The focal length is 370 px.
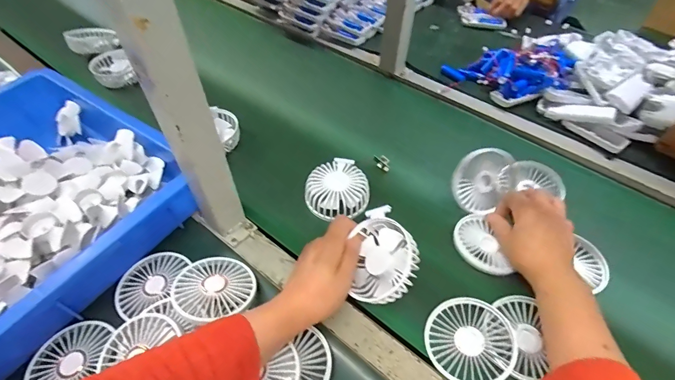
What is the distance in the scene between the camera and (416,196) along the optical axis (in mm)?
572

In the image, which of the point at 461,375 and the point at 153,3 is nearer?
the point at 153,3

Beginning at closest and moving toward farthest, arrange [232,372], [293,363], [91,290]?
[232,372] < [293,363] < [91,290]

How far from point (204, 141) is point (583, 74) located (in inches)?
23.81

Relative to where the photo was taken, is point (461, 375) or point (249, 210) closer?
point (461, 375)

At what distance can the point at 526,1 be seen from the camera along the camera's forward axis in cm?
82.9

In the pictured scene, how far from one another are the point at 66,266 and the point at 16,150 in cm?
18.9

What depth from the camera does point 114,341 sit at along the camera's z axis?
381mm

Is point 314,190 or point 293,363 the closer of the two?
point 293,363

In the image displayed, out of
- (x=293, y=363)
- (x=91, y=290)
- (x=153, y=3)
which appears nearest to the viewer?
(x=153, y=3)

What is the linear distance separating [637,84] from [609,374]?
19.31 inches

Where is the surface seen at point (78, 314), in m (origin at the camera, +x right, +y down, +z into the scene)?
(-0.287, 0.137, 0.407)

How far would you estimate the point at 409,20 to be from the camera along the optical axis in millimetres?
634

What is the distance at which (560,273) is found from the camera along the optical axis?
1.213 feet

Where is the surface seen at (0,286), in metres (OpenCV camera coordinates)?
(-0.329, 0.094, 0.358)

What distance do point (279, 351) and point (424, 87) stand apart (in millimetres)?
516

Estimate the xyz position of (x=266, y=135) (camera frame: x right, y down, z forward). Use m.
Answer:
(-0.108, -0.083, 0.559)

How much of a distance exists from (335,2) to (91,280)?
0.67 metres

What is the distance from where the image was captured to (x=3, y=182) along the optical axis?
44.2cm

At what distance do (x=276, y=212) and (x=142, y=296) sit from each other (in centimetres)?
25.4

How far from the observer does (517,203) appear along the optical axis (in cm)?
44.8

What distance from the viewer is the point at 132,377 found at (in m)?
0.29

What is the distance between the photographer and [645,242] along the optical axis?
0.60 metres
